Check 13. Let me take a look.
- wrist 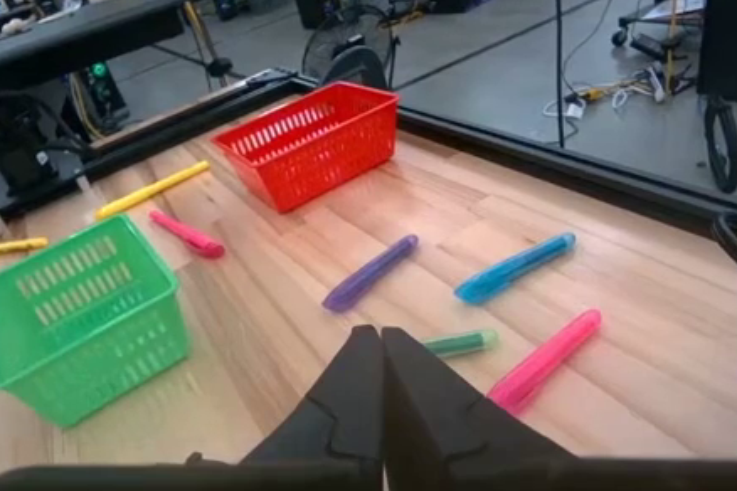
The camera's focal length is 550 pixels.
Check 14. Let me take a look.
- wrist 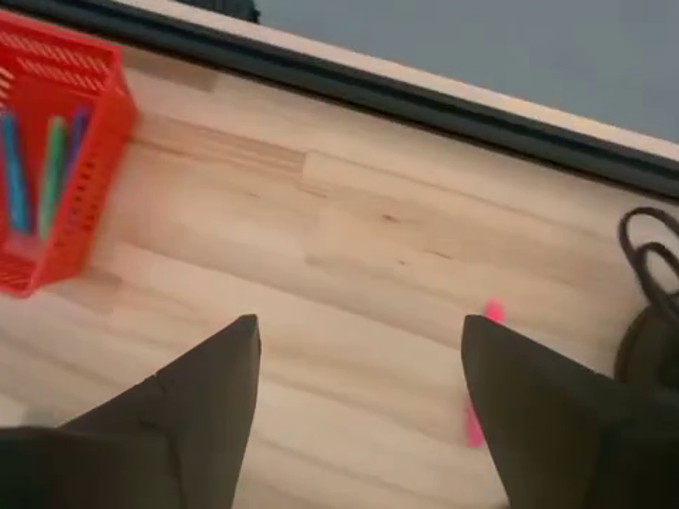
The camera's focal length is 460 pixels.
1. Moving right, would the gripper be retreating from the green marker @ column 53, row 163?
yes
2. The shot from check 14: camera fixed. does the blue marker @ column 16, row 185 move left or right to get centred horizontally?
right
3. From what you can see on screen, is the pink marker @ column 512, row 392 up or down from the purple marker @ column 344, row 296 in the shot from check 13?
down
